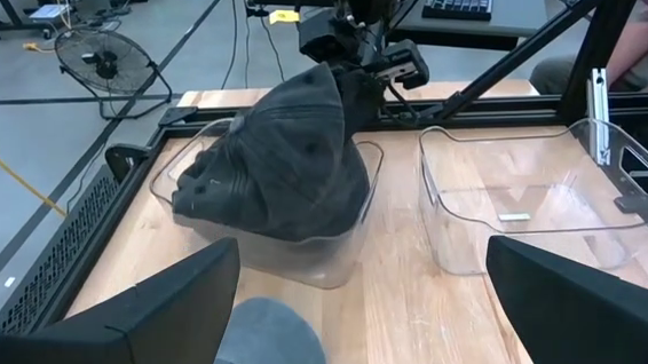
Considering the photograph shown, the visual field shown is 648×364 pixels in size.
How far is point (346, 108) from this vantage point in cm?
40.3

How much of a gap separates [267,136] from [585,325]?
313 mm

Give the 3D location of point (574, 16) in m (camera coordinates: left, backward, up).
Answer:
(-0.362, -0.531, 0.239)

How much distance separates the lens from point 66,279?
443 mm

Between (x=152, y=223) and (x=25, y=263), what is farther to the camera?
(x=25, y=263)

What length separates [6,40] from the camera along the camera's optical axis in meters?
3.644

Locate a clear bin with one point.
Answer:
(328,264)

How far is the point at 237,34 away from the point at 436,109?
310.9cm

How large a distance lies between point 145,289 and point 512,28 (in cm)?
94.0

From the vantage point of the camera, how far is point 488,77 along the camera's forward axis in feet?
1.962

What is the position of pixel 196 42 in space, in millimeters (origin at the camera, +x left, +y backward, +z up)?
(1126, -3263, 1227)

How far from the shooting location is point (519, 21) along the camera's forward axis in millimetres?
839

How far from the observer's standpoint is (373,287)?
1.411ft

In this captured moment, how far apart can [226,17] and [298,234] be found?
3869 millimetres

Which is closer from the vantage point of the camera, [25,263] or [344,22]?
[344,22]

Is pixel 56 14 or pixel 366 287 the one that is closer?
pixel 366 287

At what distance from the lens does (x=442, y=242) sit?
472 millimetres

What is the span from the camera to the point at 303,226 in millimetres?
386
